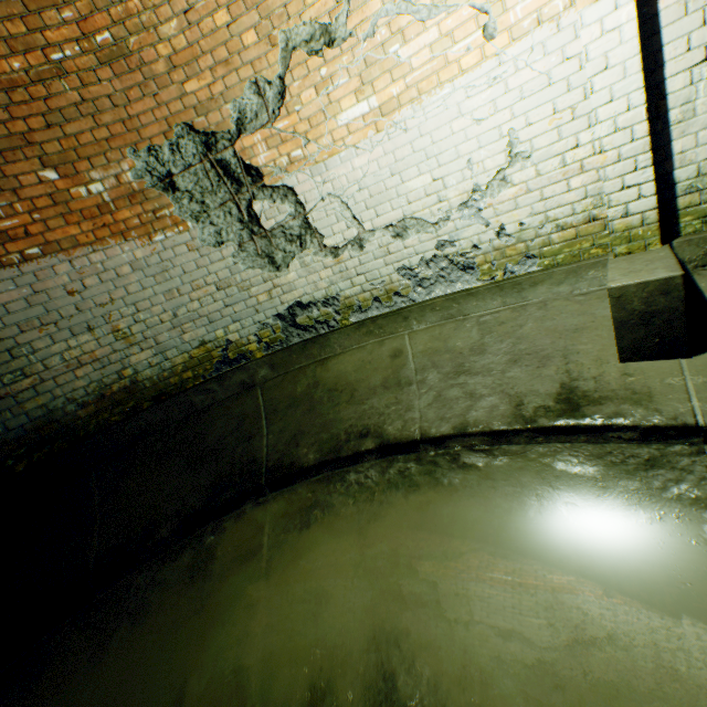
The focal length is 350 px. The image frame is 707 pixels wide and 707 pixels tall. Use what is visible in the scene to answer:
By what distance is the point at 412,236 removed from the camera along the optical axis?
11.1 ft

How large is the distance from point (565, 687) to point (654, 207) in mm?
2766

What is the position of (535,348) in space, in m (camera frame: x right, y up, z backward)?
(1.43, 0.04, -2.77)

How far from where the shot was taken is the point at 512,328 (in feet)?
9.88

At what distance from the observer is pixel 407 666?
4.38ft

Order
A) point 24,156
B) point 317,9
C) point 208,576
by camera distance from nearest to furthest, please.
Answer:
point 208,576
point 317,9
point 24,156

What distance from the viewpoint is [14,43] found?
270 cm

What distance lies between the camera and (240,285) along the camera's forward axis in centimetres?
376

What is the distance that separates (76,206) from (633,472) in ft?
15.2

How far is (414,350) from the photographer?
3.40 metres

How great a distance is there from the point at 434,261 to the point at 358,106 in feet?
4.90

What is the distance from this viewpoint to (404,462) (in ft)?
8.13

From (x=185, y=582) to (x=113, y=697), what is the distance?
1.85ft

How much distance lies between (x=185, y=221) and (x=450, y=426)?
3.17 meters

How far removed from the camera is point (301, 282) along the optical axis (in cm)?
377

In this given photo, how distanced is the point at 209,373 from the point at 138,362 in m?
0.69

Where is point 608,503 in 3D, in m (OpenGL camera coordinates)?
(1.19, -0.70, -1.65)

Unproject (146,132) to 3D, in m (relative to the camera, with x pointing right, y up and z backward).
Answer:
(-1.90, 2.03, -3.24)

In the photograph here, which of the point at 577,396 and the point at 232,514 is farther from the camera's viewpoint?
the point at 232,514

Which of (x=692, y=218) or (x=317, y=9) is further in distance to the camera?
(x=317, y=9)

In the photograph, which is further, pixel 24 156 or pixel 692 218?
pixel 24 156

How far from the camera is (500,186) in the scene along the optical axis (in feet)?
9.66

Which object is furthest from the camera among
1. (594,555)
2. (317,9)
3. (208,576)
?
(317,9)
